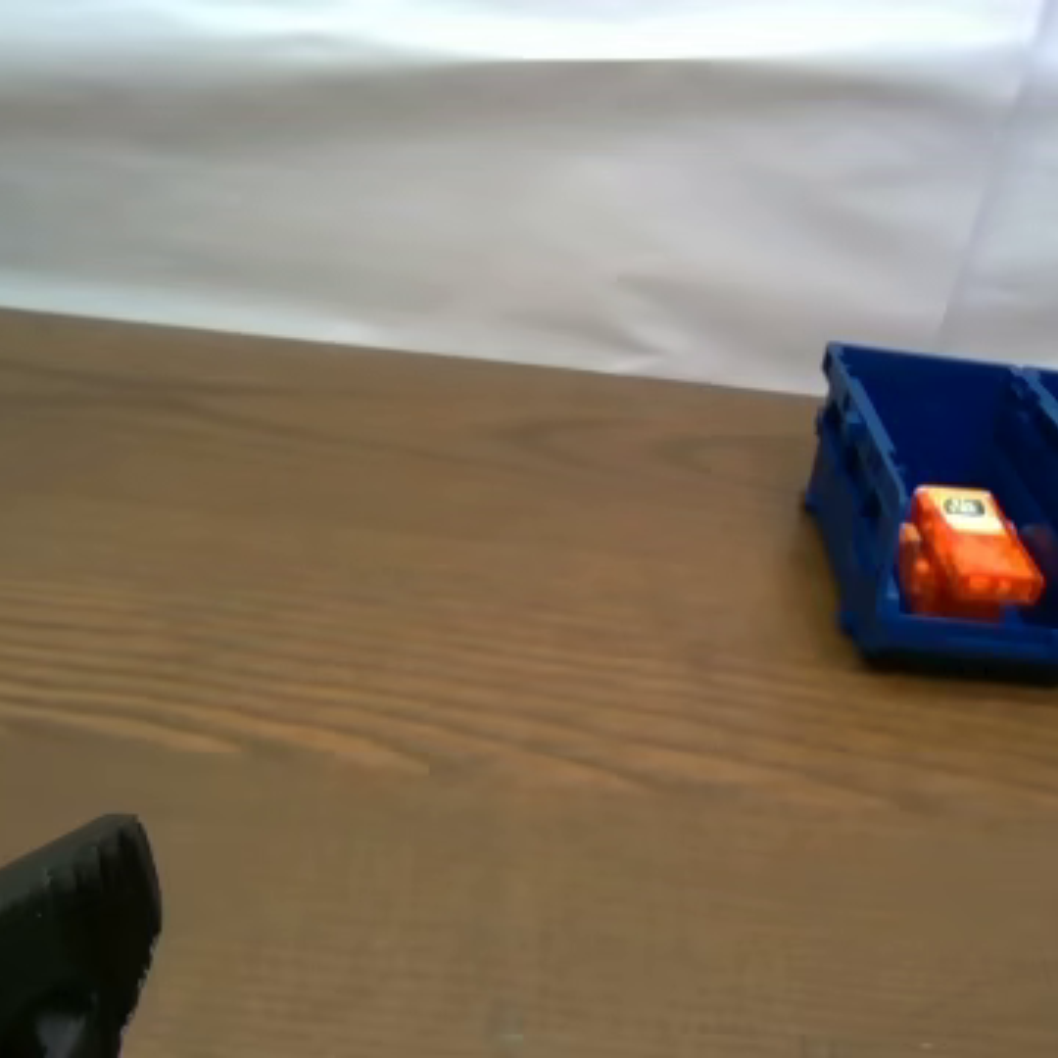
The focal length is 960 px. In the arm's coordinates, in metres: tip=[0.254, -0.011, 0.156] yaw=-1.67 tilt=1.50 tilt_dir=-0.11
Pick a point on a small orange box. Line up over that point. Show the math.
Small orange box: pixel (965, 568)
Going straight down, the gripper lands: below the image
Gap right in the image ≈ 0.147 m
Gap up in the image ≈ 0.267 m
Image right, in the arm's axes = (cos(yaw), sin(yaw)) = (cos(-1.67), sin(-1.67)) = (-0.099, -0.995)
Image up, in the arm's axes = (-sin(yaw), cos(yaw)) = (0.995, -0.099)
Move = gap right · image right + gap up · image up = 0.147 · (-0.099, -0.995) + 0.267 · (0.995, -0.099) = (0.251, -0.173) m
Goal = tip + move = (0.254, -0.011) + (0.251, -0.173) = (0.505, -0.184) m
Distance to move = √(0.251² + (-0.173)²) = 0.305 m
Lined up already (within 0.02 m)? 0.305 ≥ 0.02, so no
